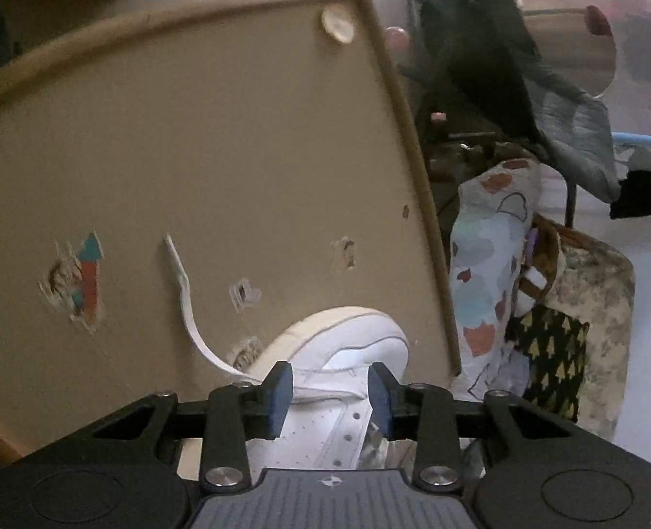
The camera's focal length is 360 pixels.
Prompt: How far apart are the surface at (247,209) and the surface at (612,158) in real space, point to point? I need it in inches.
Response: 45.0 in

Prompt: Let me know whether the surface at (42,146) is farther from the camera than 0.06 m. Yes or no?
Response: yes

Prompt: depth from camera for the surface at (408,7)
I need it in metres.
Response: 1.169 m

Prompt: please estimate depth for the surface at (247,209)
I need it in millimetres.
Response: 198 mm

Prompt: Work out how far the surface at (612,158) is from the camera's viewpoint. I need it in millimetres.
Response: 819 mm

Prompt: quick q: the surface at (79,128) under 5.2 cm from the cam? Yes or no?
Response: no

